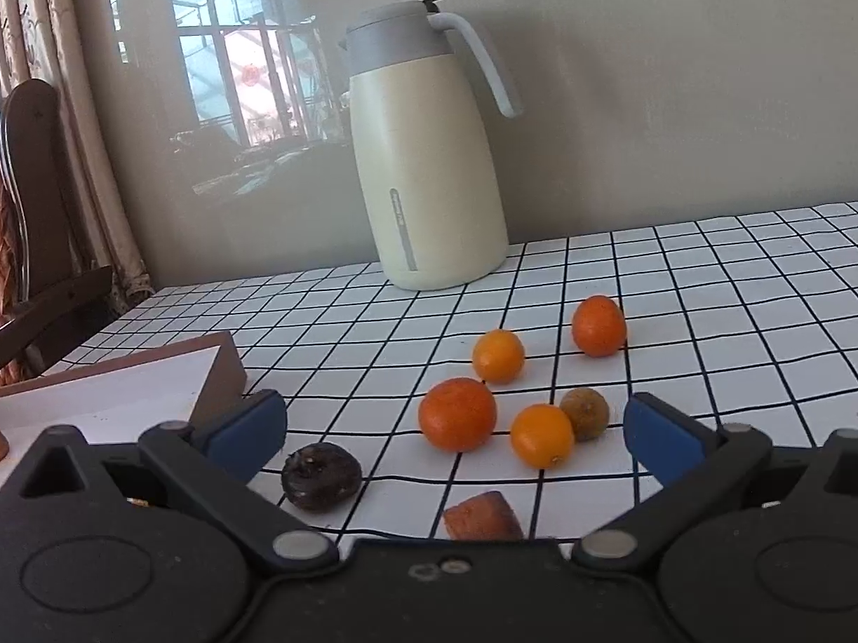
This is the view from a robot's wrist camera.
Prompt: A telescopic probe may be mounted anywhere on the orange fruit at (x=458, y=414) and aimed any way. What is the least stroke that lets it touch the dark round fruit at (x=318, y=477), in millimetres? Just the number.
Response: 38

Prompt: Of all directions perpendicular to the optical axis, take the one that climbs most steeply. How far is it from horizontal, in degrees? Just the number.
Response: 65

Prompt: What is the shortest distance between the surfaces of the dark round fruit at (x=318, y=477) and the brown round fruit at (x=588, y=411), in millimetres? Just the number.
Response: 107

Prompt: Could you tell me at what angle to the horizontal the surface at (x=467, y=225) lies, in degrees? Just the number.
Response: 88

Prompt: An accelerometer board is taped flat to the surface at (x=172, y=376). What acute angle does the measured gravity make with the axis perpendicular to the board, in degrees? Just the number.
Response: 82

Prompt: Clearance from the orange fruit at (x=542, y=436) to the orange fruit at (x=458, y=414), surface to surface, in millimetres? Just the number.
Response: 19

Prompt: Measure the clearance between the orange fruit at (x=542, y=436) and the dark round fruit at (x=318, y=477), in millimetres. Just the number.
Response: 79

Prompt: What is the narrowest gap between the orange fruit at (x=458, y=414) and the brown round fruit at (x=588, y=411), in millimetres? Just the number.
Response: 35

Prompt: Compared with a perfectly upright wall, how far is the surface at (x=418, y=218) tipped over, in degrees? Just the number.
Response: 4

